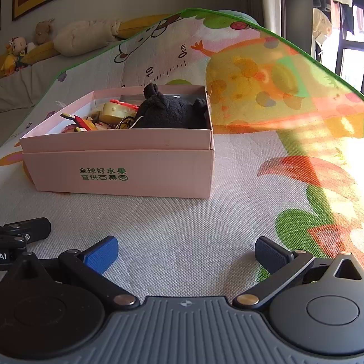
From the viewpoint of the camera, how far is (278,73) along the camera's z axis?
347 mm

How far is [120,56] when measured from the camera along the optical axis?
23.02 inches

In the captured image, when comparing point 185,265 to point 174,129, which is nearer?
point 185,265

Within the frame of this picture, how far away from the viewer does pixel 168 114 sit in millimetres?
206

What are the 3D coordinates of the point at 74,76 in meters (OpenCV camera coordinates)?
(-0.410, -0.406, 0.647)

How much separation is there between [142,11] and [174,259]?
137.6 cm

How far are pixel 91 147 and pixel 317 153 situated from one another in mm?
291

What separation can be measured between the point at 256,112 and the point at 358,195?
0.746 ft

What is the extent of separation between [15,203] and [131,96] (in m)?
0.239

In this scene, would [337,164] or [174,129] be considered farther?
[337,164]

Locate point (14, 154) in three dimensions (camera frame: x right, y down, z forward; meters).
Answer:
(-0.296, -0.051, 0.277)

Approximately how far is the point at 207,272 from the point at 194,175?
0.272ft

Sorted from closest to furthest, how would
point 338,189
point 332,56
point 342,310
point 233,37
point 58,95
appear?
1. point 342,310
2. point 338,189
3. point 233,37
4. point 58,95
5. point 332,56

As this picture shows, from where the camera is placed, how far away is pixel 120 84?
1.803ft

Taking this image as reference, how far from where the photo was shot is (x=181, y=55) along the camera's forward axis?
0.437 m

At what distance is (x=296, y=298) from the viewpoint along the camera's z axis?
0.166ft

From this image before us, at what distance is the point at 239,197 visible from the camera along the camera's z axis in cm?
19.4

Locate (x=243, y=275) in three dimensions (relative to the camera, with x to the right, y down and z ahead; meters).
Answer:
(0.042, 0.064, 0.128)

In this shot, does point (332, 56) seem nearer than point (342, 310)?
No

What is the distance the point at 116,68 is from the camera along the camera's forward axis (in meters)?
0.577

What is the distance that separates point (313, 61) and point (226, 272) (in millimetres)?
444

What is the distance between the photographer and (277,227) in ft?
0.528

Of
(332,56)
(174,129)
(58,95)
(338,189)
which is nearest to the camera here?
(174,129)
